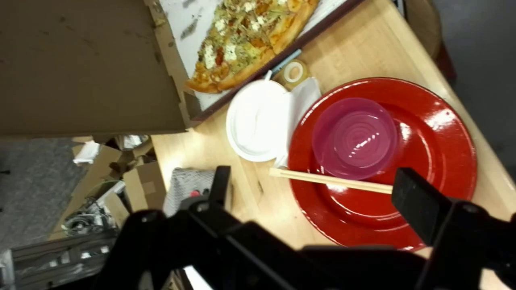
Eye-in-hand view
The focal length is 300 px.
Measure the width of the tape roll @ column 294, row 72 from the image. Measure in inches.
Answer:
2.3
Is the translucent pink bowl @ column 354, row 138 small enough across to fit a 10 in opening? True or false?
Answer:
True
Which is nearer to the camera, would you say: the red plate @ column 363, row 225 or the tape roll @ column 294, row 72?
Answer:
red plate
What's farther from the viewpoint: the napkin @ column 302, row 98 or the grey cloth @ column 187, row 187?
Answer:
grey cloth
Straight-line distance, the tape roll @ column 294, row 72 to the grey cloth @ column 187, row 187? Measure in inches.
Answer:
12.5
How far away from the viewer does the translucent pink bowl @ column 354, row 138 sit? Measure in inches.
Answer:
18.2
